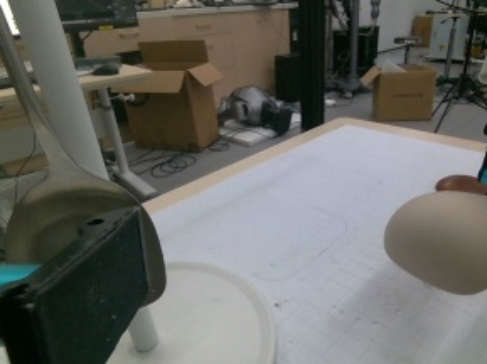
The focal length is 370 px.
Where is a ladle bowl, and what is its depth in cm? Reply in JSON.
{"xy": [445, 240], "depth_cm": 24.4}
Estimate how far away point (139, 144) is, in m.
2.58
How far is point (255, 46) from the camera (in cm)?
333.3
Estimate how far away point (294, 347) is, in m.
0.30
